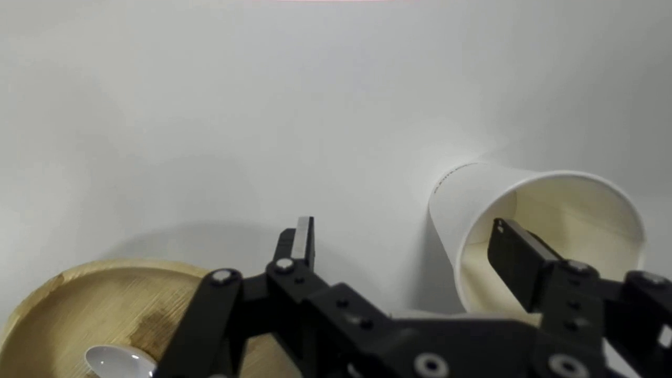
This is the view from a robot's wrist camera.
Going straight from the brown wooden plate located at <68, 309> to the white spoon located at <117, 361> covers 5.0 centimeters.
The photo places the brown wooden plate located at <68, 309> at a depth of 24.9 centimeters.
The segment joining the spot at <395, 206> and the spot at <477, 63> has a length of 10.2 centimeters.
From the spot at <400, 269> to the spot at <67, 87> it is 24.3 centimeters.
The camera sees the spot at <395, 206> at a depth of 24.0 centimeters.
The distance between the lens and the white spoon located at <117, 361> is 24.6 centimeters.
